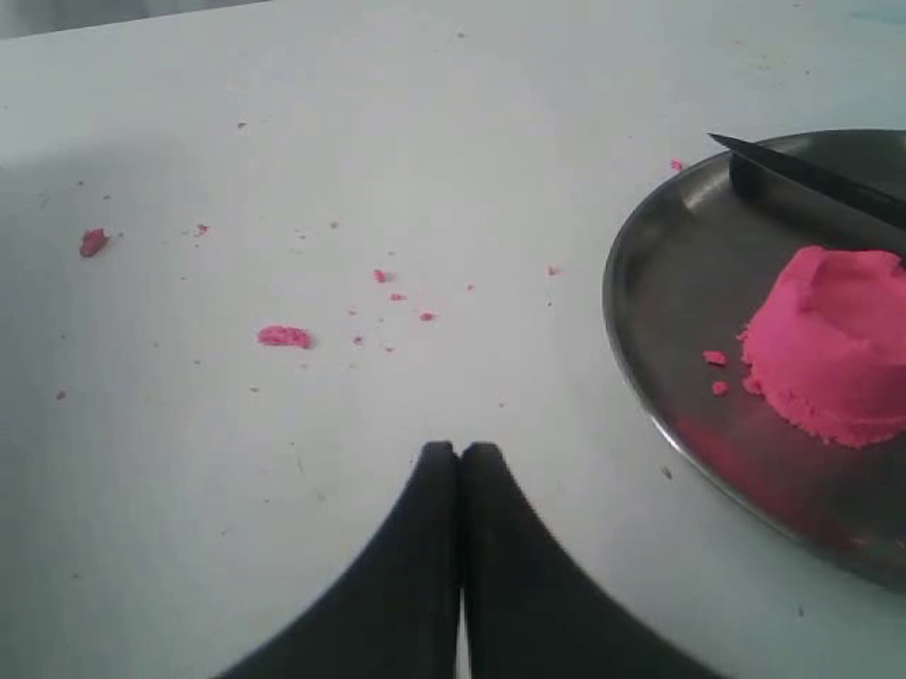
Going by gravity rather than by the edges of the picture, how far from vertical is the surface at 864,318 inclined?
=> 86°
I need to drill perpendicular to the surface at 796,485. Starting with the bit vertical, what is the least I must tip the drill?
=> 2°
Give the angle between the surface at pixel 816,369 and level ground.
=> 79°
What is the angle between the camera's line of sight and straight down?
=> 43°
